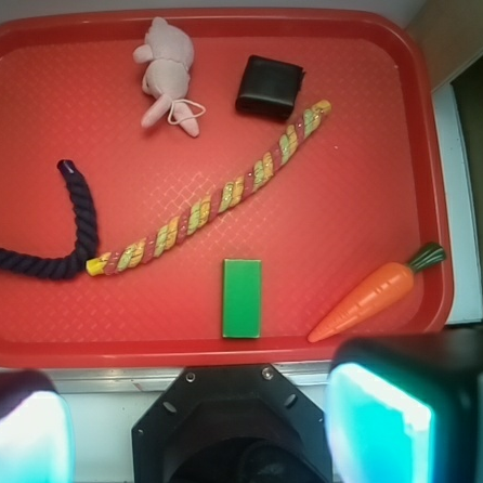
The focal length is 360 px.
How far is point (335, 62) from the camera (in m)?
0.313
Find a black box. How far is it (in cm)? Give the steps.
Position in the image: (270, 88)
Edges: (240, 81), (297, 96)
Span in pixels = √((297 - 240)² + (96 - 81)²) = 59 px
Actual span ≈ 4.8 cm
Depth = focal length · actual span / span in pixels = 360 · 4.8 / 59 = 29.3 cm
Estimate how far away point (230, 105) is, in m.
0.308
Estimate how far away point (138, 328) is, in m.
0.290
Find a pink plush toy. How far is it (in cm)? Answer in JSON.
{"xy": [167, 70], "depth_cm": 29.1}
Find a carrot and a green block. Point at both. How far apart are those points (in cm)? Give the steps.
Carrot: pixel (373, 296), depth ≈ 26.9 cm
Green block: pixel (243, 298), depth ≈ 27.9 cm
Offset in the image plane ≈ 9.8 cm
Depth offset = 27.9 - 26.9 = 1.0 cm
Total distance = √(offset in the image plane² + depth offset²) = √(9.8² + 1.0²) = 9.9 cm
